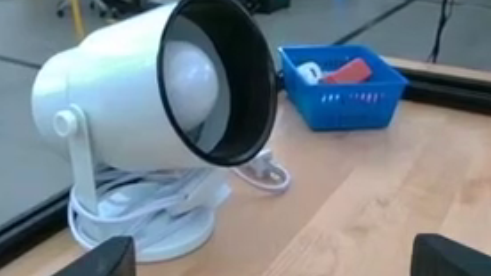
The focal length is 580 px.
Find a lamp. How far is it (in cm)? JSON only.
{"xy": [152, 97], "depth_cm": 32.2}
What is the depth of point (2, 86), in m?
3.248
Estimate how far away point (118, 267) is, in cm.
9.1
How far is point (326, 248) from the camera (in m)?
0.431
